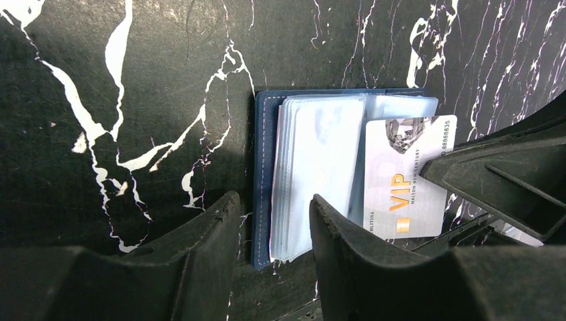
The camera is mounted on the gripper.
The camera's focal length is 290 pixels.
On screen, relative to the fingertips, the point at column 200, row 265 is lower.
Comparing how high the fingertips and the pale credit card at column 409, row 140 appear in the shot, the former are lower.
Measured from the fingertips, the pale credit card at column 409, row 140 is 0.091 m away.
